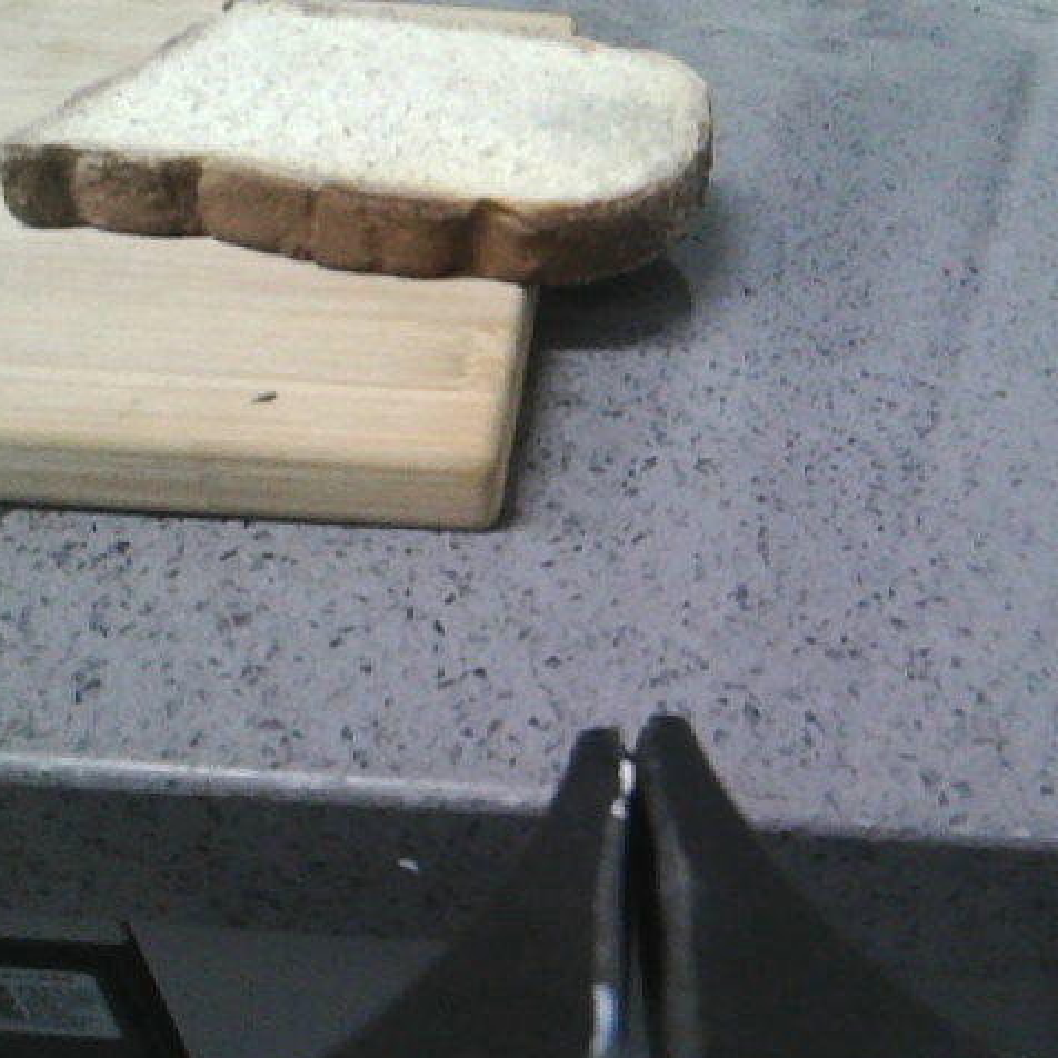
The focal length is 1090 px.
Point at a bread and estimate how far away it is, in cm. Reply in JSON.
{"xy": [376, 134], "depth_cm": 24.0}
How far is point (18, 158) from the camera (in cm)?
22.6
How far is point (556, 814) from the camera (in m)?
0.09
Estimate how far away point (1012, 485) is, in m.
0.21
